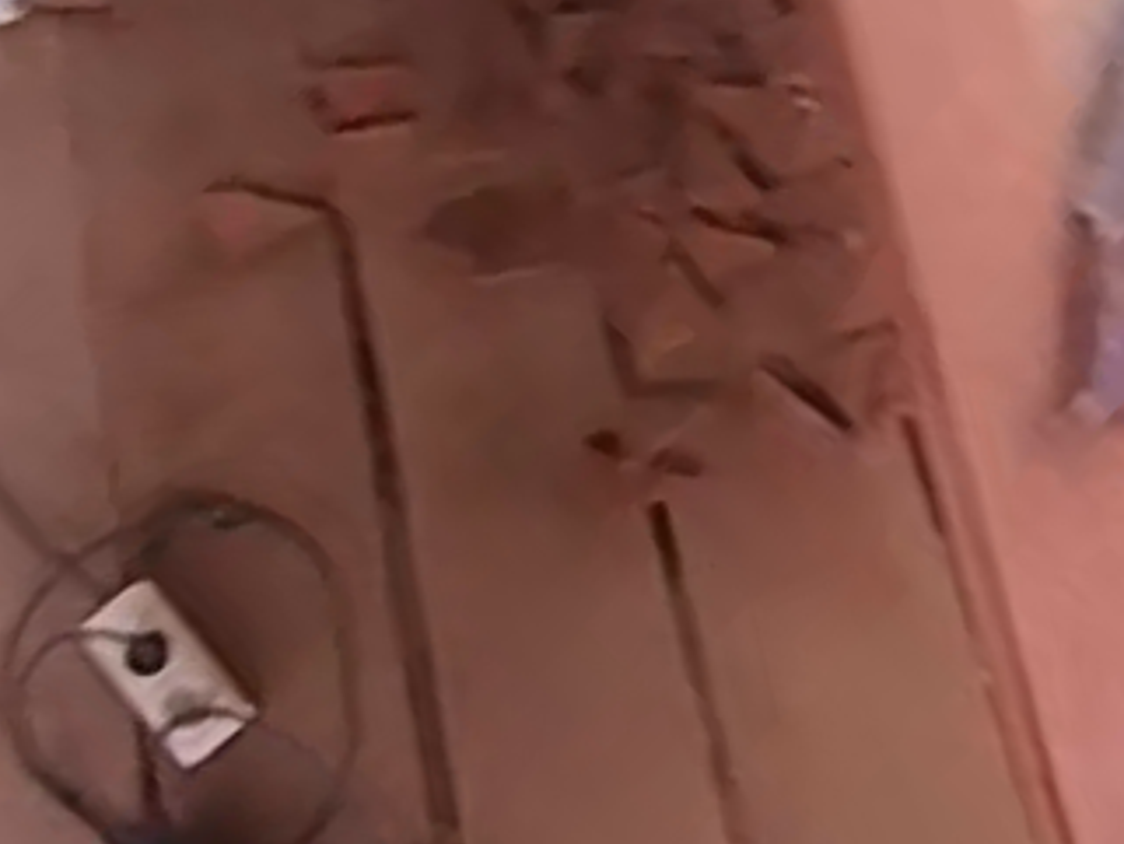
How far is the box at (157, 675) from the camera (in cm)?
145.8
